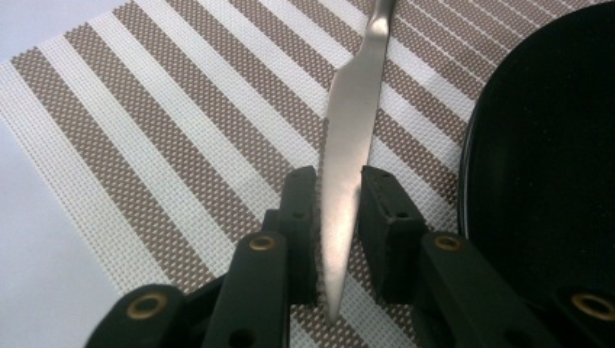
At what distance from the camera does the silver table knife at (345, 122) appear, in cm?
12.4 cm.
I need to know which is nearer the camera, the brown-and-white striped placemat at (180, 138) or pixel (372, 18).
That's the brown-and-white striped placemat at (180, 138).
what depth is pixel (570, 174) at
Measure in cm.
Looks like 11.5 cm.
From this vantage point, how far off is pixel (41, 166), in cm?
The camera is 11.4 cm from pixel (41, 166).
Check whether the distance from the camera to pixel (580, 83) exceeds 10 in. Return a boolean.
false
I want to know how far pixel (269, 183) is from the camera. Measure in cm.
Roughly 11.6 cm from the viewpoint.
